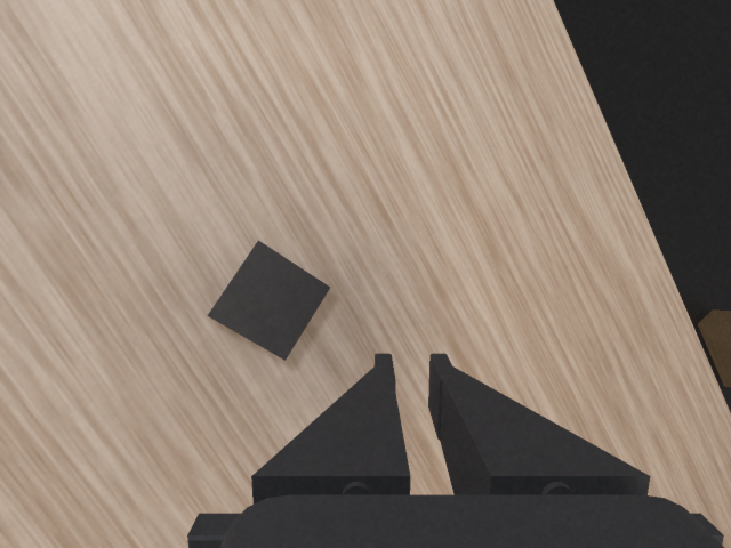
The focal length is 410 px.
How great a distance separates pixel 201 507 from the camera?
23.7 centimetres

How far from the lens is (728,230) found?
179.2 cm

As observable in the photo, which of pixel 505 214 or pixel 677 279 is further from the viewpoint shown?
pixel 677 279

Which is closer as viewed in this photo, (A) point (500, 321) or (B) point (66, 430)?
(B) point (66, 430)

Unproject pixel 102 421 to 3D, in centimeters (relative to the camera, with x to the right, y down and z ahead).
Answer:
(-14.1, 7.9, 22.2)

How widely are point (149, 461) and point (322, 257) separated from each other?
151 mm

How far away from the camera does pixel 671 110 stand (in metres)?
1.688

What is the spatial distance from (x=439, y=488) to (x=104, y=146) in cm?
29.8

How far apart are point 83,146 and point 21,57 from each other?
5.1cm

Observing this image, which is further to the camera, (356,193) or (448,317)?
(448,317)

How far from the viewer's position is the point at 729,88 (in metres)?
1.812

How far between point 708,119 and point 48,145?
232.4cm

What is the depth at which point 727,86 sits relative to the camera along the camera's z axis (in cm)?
180.8

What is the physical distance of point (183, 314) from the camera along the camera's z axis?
236 millimetres

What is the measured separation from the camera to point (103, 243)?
223 mm

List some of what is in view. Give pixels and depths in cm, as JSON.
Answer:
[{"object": "tile", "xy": [270, 300], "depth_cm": 24.5}]

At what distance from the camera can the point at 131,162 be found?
0.229 m

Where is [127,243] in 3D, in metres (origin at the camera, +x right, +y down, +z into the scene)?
(-0.131, -0.017, 0.227)
